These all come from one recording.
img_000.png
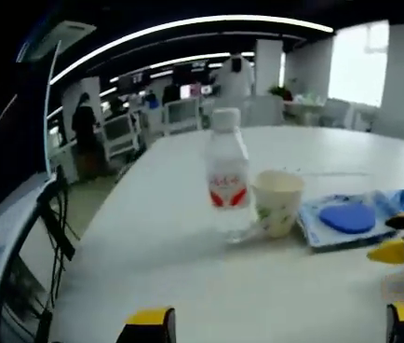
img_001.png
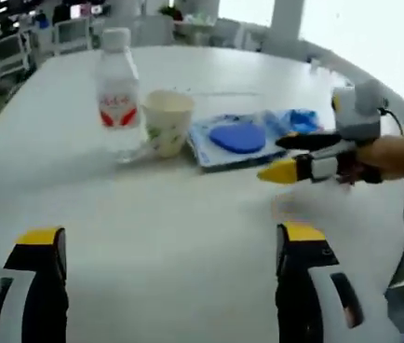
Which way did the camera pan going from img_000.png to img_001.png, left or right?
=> right
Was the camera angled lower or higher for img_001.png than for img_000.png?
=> lower
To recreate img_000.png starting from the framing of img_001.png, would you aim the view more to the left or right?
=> left
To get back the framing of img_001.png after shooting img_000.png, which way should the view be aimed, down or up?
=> down
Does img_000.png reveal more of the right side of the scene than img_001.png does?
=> no
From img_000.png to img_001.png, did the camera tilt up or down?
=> down
